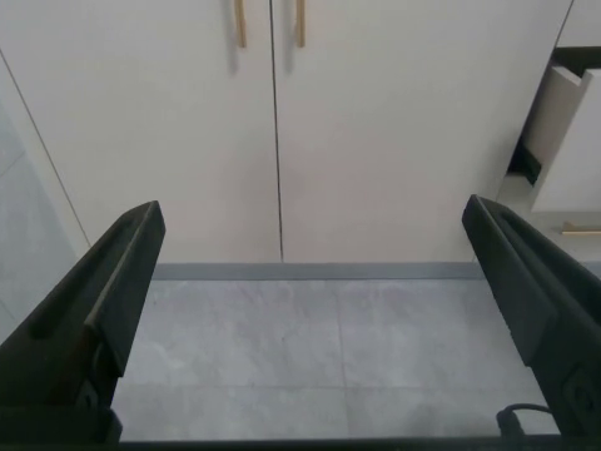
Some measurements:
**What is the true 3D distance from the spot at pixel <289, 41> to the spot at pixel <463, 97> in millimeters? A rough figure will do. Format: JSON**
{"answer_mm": 287}

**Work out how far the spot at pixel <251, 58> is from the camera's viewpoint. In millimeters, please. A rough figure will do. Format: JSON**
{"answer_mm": 598}

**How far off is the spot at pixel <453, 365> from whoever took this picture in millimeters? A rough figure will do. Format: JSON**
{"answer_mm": 847}

